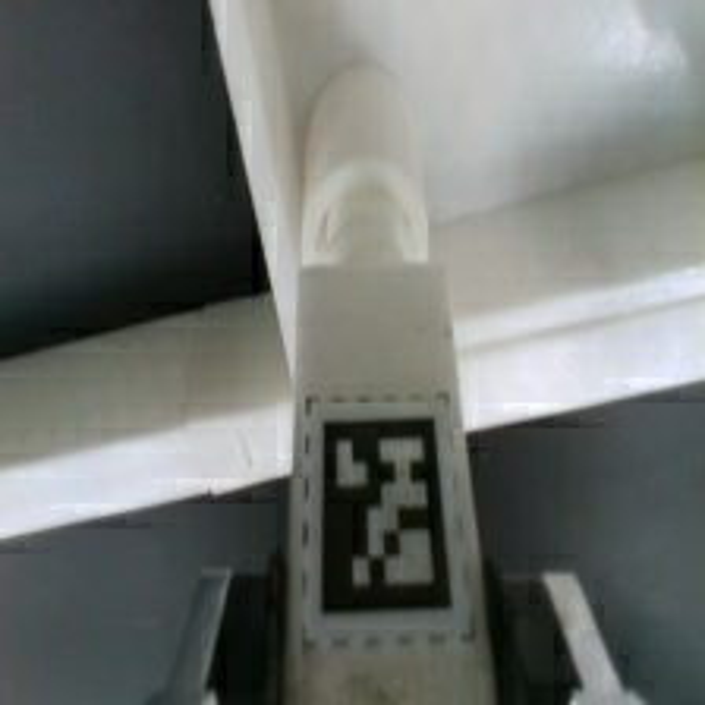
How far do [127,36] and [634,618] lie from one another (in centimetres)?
28.7

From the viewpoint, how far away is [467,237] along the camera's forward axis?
159 millimetres

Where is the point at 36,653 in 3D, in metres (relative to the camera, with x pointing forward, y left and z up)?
(0.274, 0.177, -0.095)

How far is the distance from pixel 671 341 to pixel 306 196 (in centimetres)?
11.2

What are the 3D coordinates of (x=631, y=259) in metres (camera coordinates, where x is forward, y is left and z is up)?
(0.144, -0.079, 0.014)

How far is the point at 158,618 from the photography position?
0.26 metres

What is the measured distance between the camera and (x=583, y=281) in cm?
14.3

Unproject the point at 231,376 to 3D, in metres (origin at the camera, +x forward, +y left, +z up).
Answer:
(0.164, 0.042, -0.005)

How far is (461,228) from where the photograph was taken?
0.16m

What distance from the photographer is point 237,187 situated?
0.15 m

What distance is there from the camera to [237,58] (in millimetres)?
110

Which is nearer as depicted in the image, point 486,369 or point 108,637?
point 486,369

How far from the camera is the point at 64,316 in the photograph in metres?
0.18

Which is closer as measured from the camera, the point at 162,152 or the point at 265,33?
the point at 265,33

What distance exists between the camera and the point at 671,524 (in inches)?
9.38

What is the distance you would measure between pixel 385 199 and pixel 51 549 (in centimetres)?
20.9

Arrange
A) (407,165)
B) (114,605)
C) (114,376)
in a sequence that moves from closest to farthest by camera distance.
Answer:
(407,165) → (114,376) → (114,605)

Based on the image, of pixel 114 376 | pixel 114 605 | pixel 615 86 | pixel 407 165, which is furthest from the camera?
pixel 114 605

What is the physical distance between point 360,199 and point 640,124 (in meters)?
0.10

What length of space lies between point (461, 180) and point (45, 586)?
0.23 m

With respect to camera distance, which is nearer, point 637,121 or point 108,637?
point 637,121

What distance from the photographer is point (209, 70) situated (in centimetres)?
13.9

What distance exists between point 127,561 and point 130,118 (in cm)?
14.1
